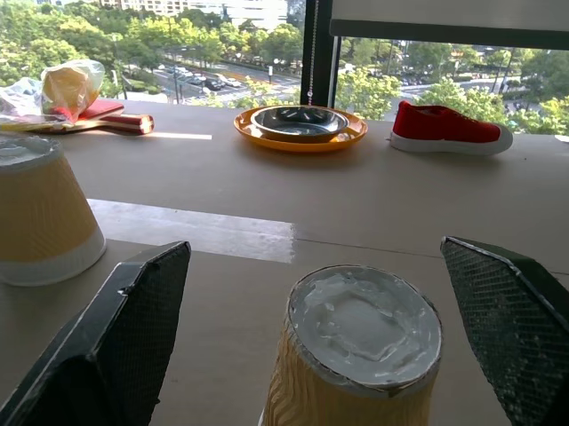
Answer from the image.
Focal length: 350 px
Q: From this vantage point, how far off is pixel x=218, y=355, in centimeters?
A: Estimated at 20 cm.
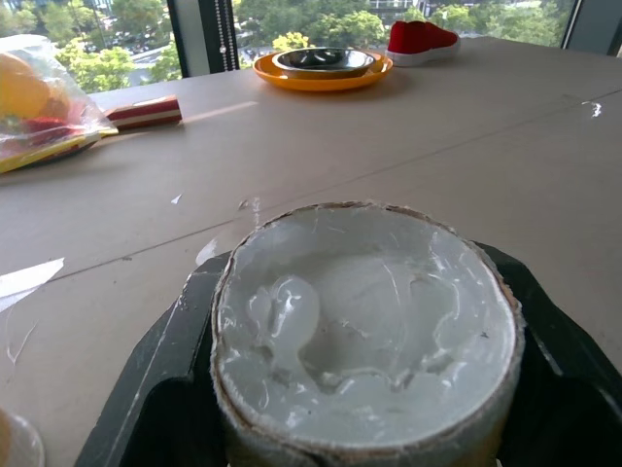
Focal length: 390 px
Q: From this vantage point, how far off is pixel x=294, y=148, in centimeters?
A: Estimated at 36 cm.
